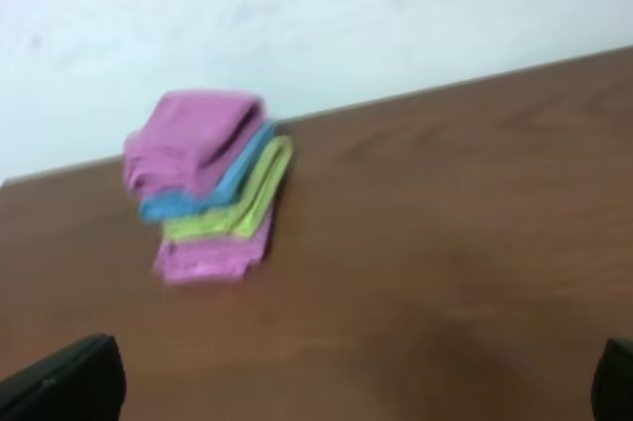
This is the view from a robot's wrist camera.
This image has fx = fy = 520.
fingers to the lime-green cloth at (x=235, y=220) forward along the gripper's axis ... 38 cm
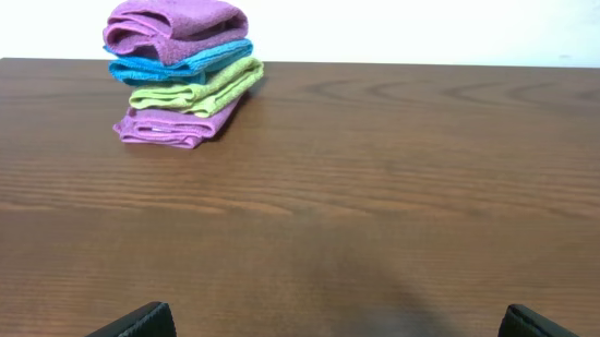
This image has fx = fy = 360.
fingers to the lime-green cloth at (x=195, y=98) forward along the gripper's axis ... 33 cm
